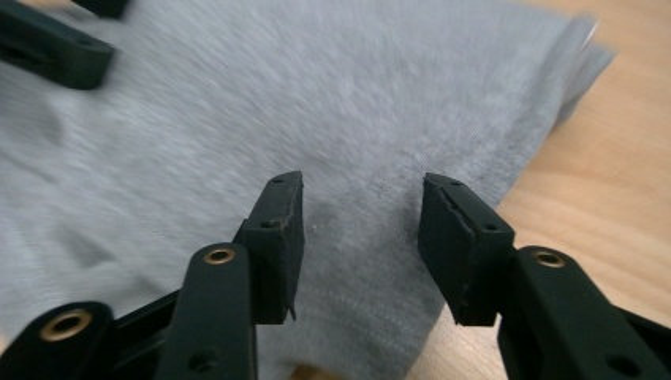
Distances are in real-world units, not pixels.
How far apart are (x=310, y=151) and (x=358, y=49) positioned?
0.214 ft

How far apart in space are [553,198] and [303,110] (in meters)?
0.118

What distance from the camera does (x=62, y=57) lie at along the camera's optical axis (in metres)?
0.112

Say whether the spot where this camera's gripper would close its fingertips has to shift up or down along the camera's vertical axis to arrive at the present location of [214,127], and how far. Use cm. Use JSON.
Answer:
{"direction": "up", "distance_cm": 3.1}

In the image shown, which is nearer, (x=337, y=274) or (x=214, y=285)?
(x=214, y=285)

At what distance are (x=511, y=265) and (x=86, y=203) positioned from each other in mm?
129

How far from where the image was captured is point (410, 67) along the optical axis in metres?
0.155

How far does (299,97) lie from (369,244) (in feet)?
0.242

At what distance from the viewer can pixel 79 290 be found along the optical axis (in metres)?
0.098

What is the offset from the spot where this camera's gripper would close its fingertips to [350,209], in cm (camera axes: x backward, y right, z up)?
(-0.1, -0.4, 0.0)

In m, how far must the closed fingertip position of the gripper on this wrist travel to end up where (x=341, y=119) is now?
0.044

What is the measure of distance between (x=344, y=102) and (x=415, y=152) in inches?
1.63

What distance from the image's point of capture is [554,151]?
0.552 ft

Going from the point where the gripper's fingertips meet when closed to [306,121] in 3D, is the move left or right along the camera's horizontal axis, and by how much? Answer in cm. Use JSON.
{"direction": "left", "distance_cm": 2.0}

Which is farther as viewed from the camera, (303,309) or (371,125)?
(371,125)

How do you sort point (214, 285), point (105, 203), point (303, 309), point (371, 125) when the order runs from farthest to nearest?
point (371, 125) > point (105, 203) > point (303, 309) > point (214, 285)

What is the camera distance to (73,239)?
10.8 cm

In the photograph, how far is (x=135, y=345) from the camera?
0.197 ft

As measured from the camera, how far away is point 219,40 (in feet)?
0.527

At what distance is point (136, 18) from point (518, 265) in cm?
18.3

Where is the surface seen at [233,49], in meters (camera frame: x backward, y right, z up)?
(-0.159, -0.047, 0.065)

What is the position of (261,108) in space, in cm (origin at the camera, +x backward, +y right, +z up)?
(-14.2, -3.0, 3.4)

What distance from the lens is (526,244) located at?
140 millimetres

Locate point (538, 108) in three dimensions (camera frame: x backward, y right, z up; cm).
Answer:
(-11.8, 7.0, 2.8)

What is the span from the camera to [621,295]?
0.132 metres

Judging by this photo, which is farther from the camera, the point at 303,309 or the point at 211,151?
the point at 211,151

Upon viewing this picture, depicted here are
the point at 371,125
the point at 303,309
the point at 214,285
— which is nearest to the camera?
the point at 214,285
